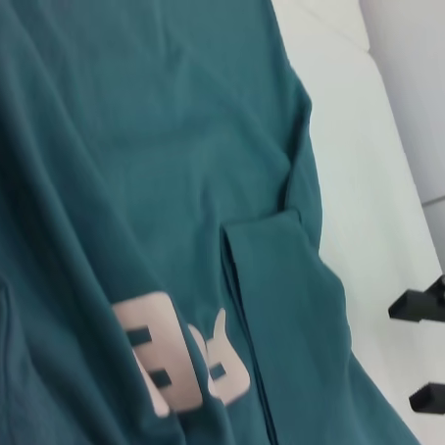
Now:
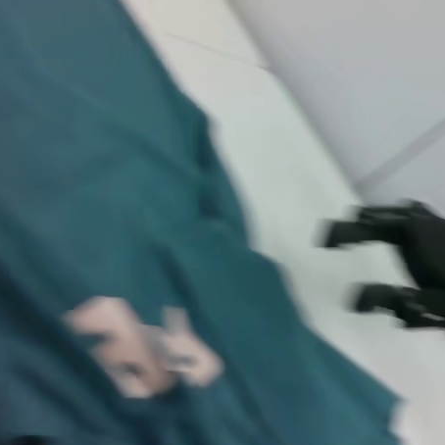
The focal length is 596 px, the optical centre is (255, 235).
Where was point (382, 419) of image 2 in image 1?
out of view
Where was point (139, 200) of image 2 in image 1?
[217, 178]
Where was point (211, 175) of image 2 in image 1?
[295, 165]
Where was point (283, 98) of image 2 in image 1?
[378, 88]
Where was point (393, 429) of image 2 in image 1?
out of view
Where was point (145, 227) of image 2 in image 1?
[217, 211]
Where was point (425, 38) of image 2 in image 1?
out of view
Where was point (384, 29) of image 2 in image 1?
out of view
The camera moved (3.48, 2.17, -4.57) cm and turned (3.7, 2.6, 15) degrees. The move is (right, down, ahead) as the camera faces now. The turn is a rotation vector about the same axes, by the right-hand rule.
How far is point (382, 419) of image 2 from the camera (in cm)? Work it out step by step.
In image 1: out of view, so can't triangulate
Depth ~ 46.9 cm
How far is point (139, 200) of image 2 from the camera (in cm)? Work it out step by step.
In image 1: (217, 178)
Lens distortion: small
With the camera's turn undone = (217, 178) rotated by (-3.7, -2.6, -15) degrees = (182, 231)
Shift in x = 182 - 139 = 43 px
Pixels from centre = 182 - 255 = -73 px
Depth = (focal length * move right - pixels from centre * move ahead) / shift = (596 * 3.48 - (-73) * (-4.57)) / 43 = (2074.08 - 333.61) / 43 = 1740.47 / 43 = 40.5 cm
